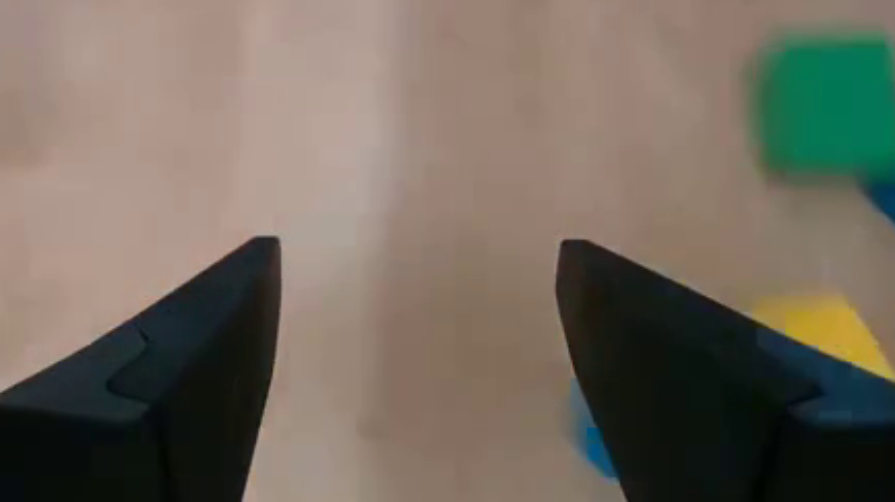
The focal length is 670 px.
(1) Would the green cube seen at (831, 116) have to move rightward in the picture to reach its centre?
Solution: no
(2) Camera's-eye view: which sideways move, left or right, would risk hitting the green cube seen at (831, 116)?
Solution: right
